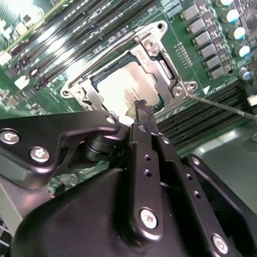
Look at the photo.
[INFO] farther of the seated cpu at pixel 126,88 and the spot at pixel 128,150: the seated cpu at pixel 126,88
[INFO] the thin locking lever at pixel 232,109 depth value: 147 mm
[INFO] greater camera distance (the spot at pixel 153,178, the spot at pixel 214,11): the spot at pixel 214,11
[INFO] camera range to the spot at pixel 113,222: 65 mm
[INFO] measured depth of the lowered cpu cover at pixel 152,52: 165 mm
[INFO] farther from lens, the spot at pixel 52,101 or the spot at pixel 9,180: the spot at pixel 52,101
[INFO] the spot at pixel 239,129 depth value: 208 mm
